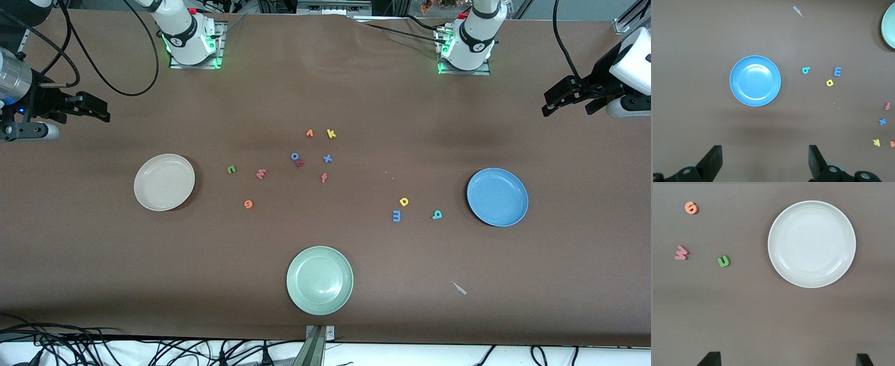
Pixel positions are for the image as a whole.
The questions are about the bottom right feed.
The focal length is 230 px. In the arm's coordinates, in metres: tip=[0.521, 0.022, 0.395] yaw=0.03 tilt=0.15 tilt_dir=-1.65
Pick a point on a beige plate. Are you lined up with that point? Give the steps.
Beige plate: pixel (812, 244)
Spot straight below the gripper: (802, 255)
Offset right in the picture ~ 0.024 m
Offset up in the picture ~ 0.027 m
Picture right, in the arm's axes = (cos(yaw), sin(yaw)) = (cos(0.03), sin(0.03)) = (1.000, 0.030)
Picture up, in the arm's axes = (-sin(yaw), cos(yaw)) = (-0.030, 1.000)
Move = offset right * picture right + offset up * picture up = 0.024 * (1.000, 0.030) + 0.027 * (-0.030, 1.000) = (0.023, 0.028) m
Goal = tip + move = (0.521, 0.022) + (0.023, 0.028) = (0.544, 0.050) m
Length of the move = sqrt(0.023**2 + 0.028**2) = 0.036 m
Lined up (within 0.02 m)? 0.036 >= 0.02, so no
